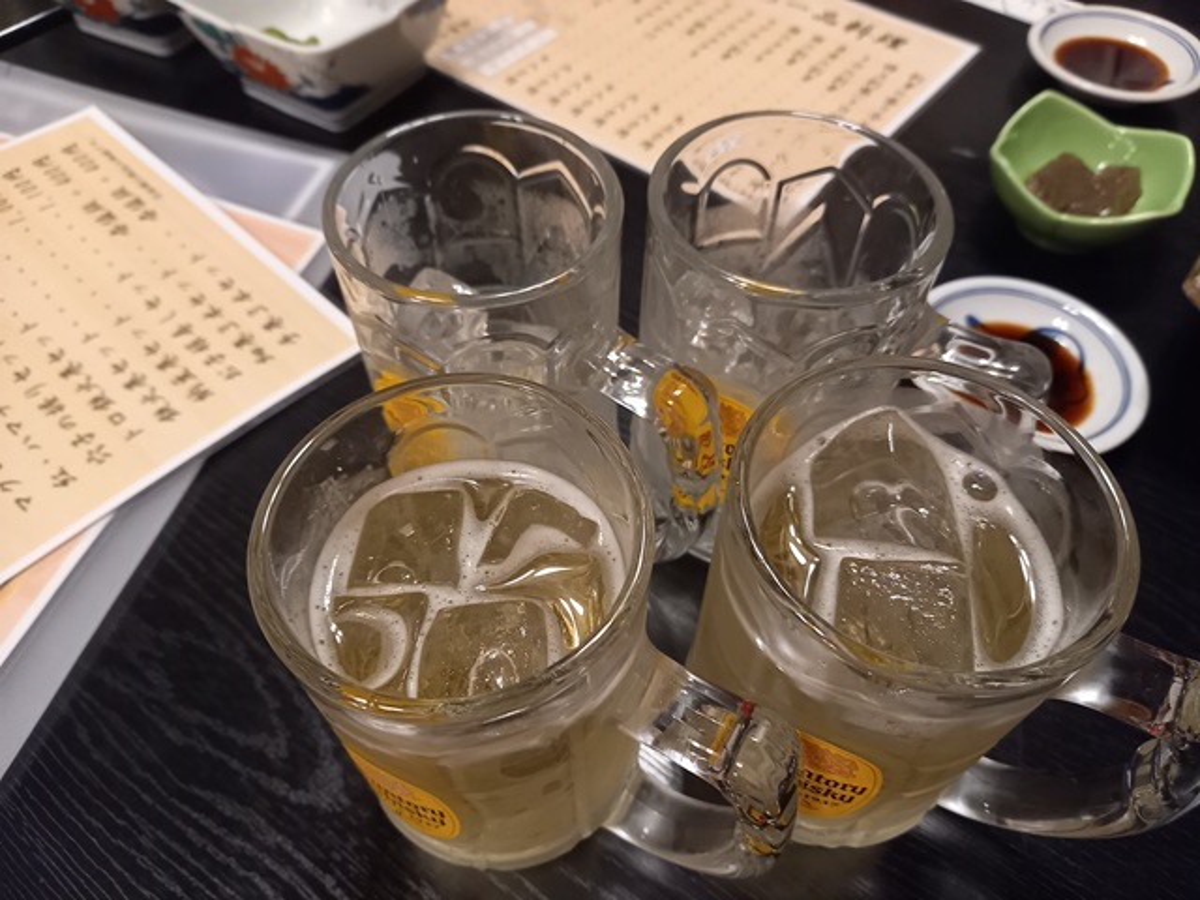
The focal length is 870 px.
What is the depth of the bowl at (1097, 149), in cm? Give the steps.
Edges: (989, 168), (1195, 168)
True size ≈ 9.3 cm
Size in the image = 1195 - 989 = 206 px
Depth = focal length × true size / size in the image = 870 × 9.3 / 206 = 39.3 cm
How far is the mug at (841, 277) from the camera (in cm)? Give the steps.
Edges: (648, 346), (1029, 346)
True size ≈ 11.9 cm
Size in the image = 1029 - 648 = 381 px
Depth = focal length × true size / size in the image = 870 × 11.9 / 381 = 27.2 cm
